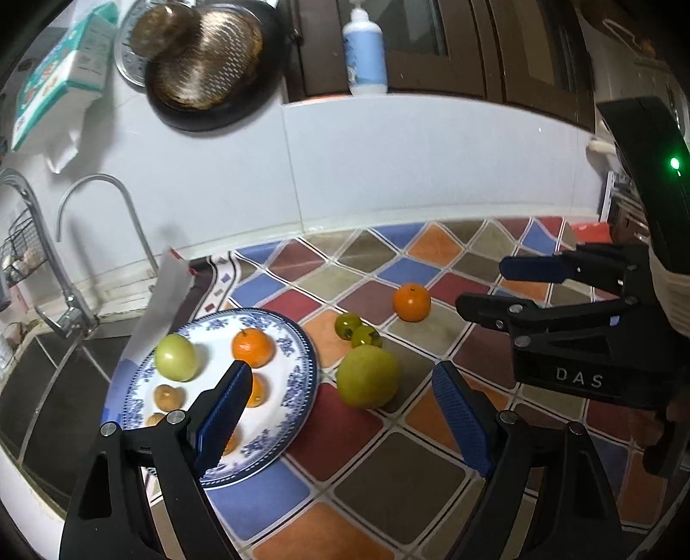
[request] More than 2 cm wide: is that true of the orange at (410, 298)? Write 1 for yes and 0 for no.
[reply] 1
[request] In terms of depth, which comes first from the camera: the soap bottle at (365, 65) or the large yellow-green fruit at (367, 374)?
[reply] the large yellow-green fruit
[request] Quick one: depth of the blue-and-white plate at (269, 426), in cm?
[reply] 18.5 cm
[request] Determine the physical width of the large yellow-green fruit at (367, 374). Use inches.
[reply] 1.8 in
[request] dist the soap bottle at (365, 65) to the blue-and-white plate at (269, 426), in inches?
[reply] 17.9 in
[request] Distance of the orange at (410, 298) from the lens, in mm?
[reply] 266 mm
